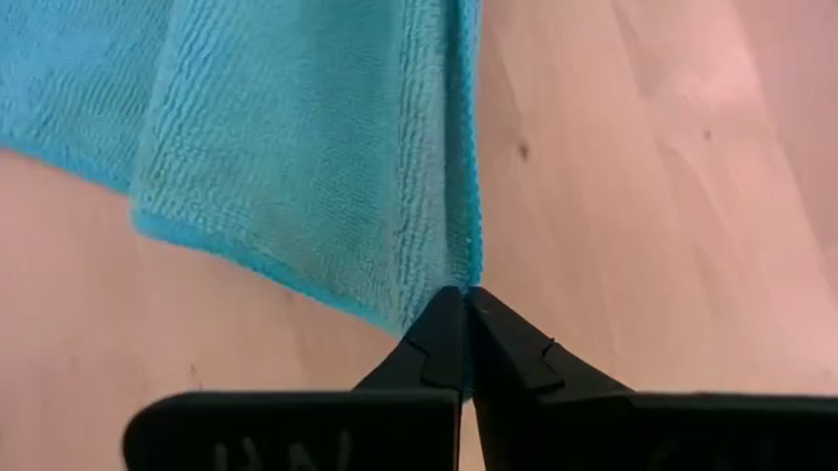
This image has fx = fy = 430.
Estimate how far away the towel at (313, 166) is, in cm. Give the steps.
True size ≈ 13.1 cm
Opposite edges: (59, 166), (475, 166)
Size in pixels = 475 − 59 = 416 px
Depth = focal length × true size ÷ size in pixels = 430 × 13.1 ÷ 416 = 13.5 cm
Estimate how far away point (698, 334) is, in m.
0.142
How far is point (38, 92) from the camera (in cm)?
13.1
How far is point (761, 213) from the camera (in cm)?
14.9
